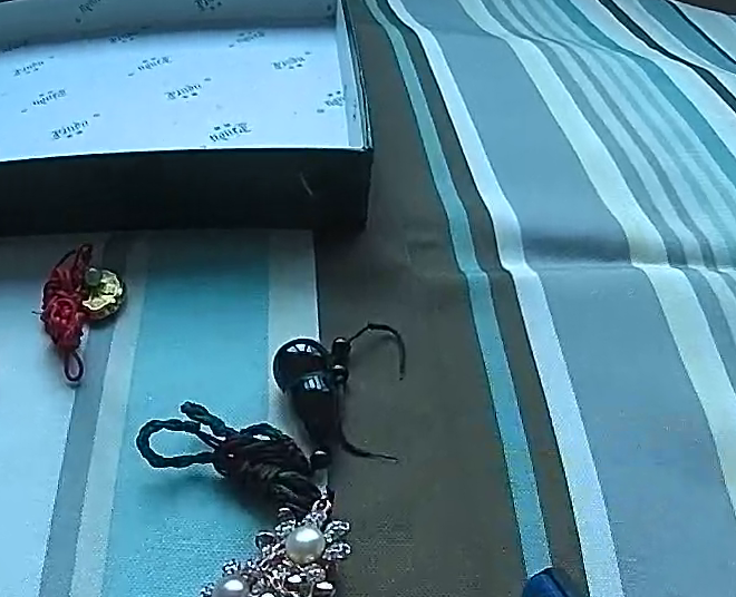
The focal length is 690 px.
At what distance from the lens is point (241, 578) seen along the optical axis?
148 mm

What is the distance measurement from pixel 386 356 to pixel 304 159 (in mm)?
73

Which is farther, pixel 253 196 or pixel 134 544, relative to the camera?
pixel 253 196

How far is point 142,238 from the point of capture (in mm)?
243

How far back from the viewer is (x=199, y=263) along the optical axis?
235 mm

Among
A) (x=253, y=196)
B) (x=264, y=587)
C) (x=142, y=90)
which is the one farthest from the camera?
(x=142, y=90)

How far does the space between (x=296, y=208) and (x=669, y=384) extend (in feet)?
0.47

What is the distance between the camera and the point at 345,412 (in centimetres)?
19.5

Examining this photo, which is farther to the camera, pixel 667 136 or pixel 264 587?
pixel 667 136

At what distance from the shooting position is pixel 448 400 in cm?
20.0

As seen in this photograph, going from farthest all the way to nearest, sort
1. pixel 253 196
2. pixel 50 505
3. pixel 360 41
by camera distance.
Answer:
1. pixel 360 41
2. pixel 253 196
3. pixel 50 505

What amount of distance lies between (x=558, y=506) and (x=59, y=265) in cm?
18.0

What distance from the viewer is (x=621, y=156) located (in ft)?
1.02

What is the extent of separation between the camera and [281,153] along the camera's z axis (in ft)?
0.74

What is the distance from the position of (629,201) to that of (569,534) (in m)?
0.17

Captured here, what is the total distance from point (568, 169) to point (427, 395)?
0.495 feet

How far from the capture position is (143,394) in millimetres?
194

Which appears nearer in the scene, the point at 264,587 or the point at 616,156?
the point at 264,587

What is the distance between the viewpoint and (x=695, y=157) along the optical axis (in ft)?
1.06

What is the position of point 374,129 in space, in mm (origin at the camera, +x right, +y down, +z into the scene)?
(4, -77, 306)

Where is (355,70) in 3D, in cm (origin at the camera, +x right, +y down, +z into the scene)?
(-0.3, -10.0, 28.7)

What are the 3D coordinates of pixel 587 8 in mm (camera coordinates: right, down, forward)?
(193, -248, 524)

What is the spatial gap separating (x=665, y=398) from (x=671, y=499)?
0.123 feet
